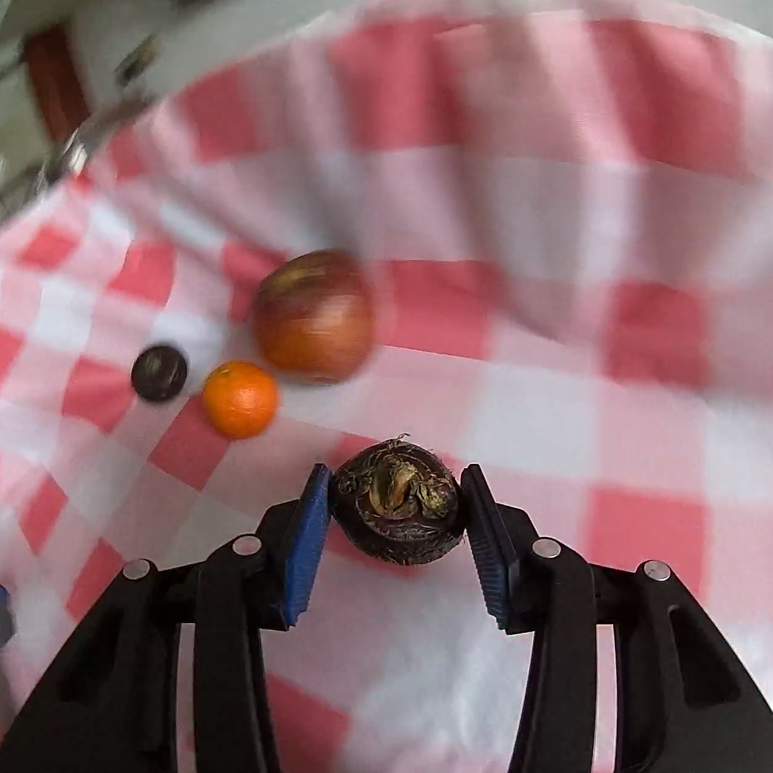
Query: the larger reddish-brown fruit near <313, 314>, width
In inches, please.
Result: 2.3
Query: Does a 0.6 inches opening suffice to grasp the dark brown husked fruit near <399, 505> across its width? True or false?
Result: false
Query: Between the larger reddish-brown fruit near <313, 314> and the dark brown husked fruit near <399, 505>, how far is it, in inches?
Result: 3.9
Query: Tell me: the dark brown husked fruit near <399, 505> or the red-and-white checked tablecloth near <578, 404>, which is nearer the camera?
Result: dark brown husked fruit
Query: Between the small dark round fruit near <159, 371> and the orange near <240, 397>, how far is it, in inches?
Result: 3.6
